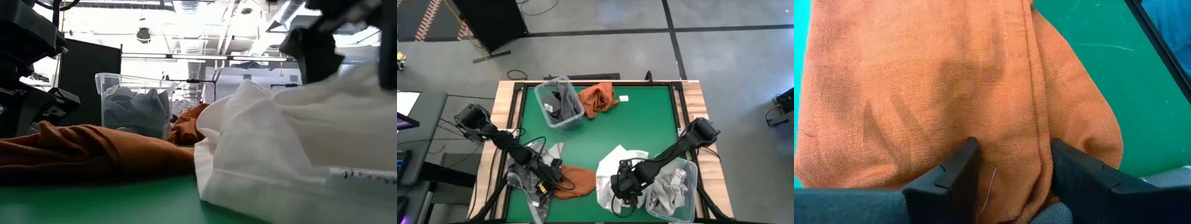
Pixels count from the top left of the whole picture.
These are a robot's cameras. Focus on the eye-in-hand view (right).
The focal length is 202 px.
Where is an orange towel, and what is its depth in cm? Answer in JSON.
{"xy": [1032, 186], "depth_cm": 10.2}
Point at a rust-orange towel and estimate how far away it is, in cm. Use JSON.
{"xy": [918, 81], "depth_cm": 10.4}
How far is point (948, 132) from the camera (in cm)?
10.2
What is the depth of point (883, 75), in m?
0.106
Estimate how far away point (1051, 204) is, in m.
0.103
